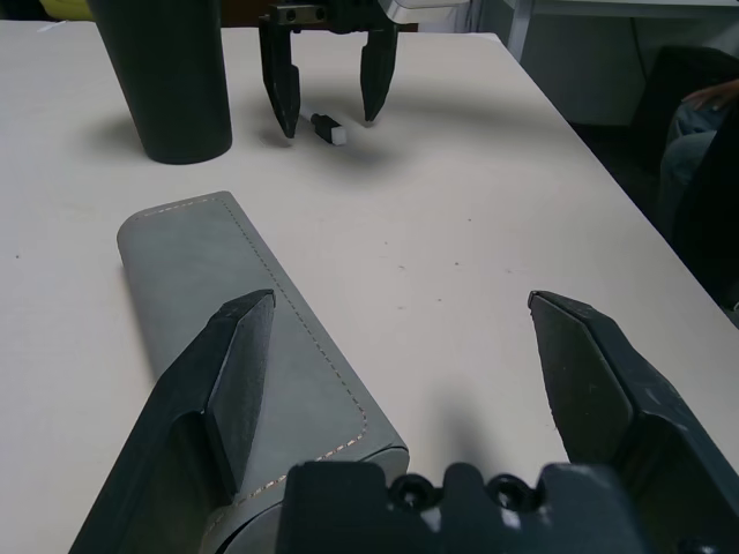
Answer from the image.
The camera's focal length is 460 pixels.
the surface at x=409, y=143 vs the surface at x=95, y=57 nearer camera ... The surface at x=409, y=143
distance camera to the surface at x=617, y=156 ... 187.9 centimeters
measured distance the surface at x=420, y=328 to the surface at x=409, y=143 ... 18.7 centimeters
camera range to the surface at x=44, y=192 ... 26.8 centimeters
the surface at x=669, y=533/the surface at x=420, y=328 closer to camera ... The surface at x=669, y=533
